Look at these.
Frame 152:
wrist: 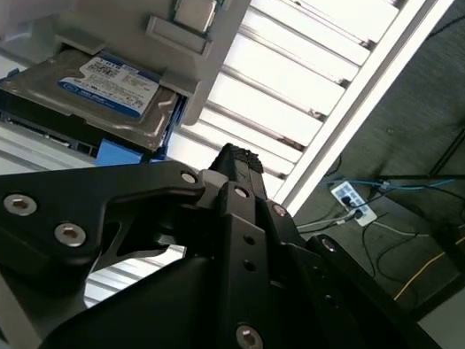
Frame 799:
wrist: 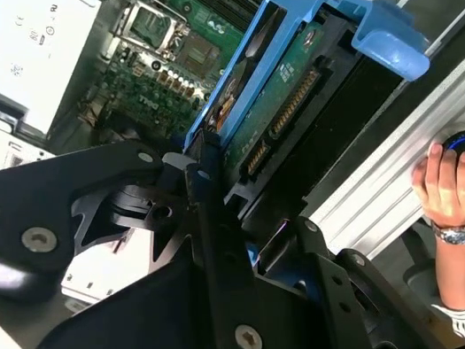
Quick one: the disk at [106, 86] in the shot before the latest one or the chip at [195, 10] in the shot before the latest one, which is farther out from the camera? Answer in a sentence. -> As for the chip at [195, 10] in the shot before the latest one and the disk at [106, 86] in the shot before the latest one, the farther away is the chip.
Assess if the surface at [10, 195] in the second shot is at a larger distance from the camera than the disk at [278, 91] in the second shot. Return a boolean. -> False
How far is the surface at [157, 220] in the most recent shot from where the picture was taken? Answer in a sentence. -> The distance between the lens and the surface at [157, 220] in the most recent shot is 110mm.
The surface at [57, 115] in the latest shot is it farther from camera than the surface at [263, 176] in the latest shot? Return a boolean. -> True
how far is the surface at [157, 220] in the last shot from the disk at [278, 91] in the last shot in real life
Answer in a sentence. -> The surface at [157, 220] in the last shot lies at a distance from the disk at [278, 91] in the last shot of about 62mm.
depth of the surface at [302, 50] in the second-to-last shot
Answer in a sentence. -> The camera sees the surface at [302, 50] in the second-to-last shot at a depth of 342mm.
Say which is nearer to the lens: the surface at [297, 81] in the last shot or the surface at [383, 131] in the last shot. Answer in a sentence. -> The nearer to the camera, of the surface at [297, 81] in the last shot and the surface at [383, 131] in the last shot, is the surface at [297, 81] in the last shot.
